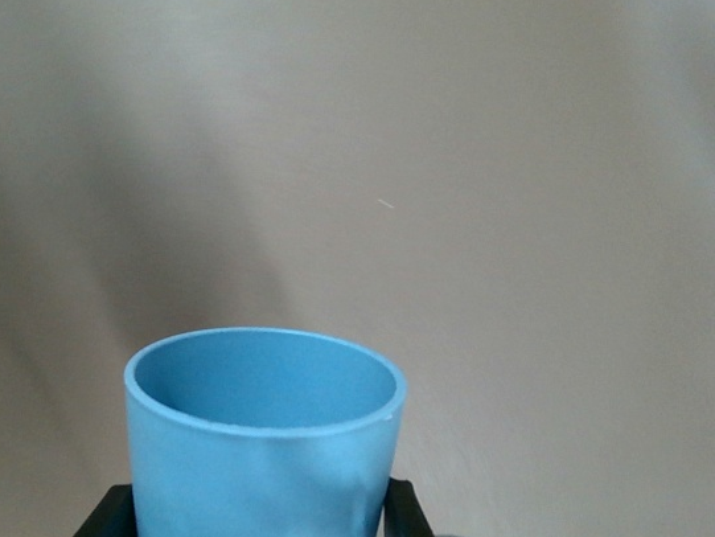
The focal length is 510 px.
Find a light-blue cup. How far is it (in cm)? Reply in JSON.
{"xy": [272, 508], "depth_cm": 12.0}
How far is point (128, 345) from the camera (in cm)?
32.4
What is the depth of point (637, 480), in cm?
32.0
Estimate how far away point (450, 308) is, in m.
0.320
